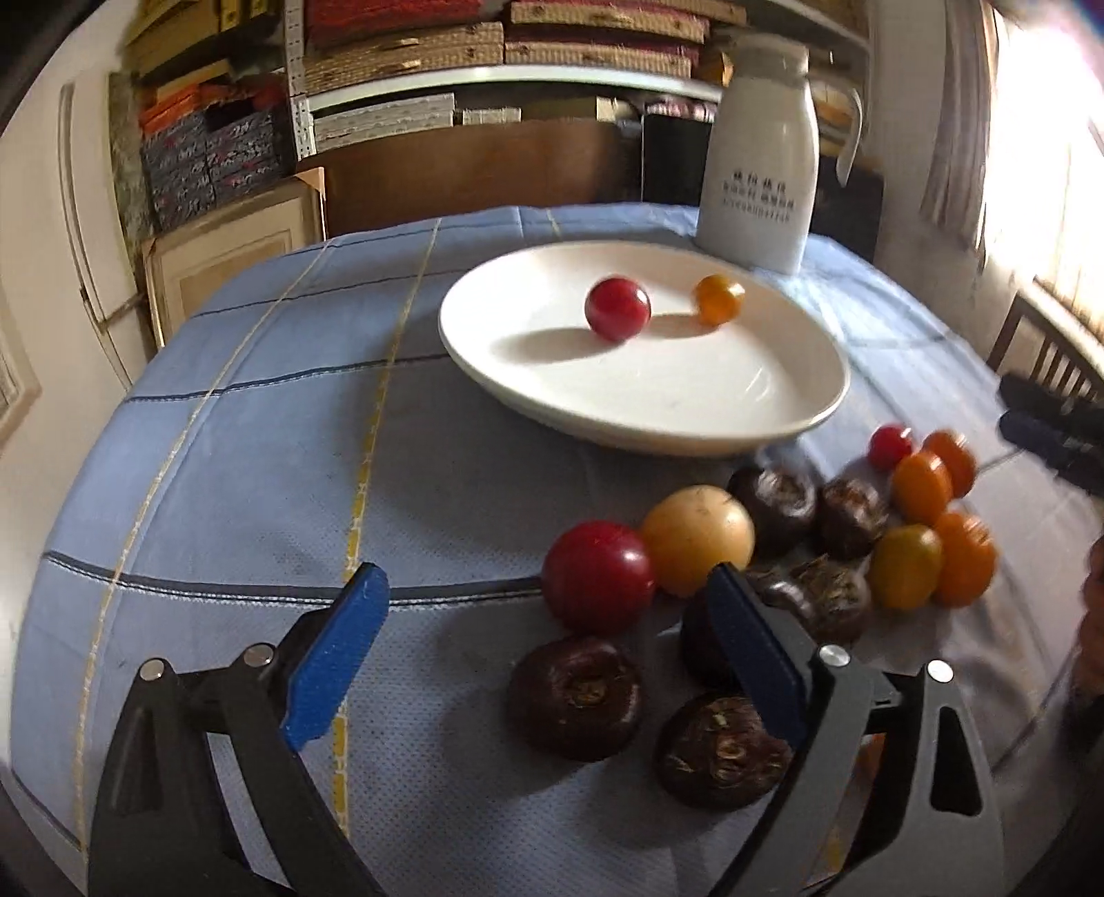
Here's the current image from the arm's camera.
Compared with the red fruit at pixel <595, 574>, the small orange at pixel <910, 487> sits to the right in the photo.
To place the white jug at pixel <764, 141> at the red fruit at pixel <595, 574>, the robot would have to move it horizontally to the left in the image.
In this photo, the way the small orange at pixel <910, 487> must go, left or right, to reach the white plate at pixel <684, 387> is left.
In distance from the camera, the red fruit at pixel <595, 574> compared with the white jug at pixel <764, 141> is closer.
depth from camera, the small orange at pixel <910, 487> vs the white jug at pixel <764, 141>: closer
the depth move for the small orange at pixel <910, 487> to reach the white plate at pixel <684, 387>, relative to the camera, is farther
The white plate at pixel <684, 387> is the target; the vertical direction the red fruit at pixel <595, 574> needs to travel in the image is up.
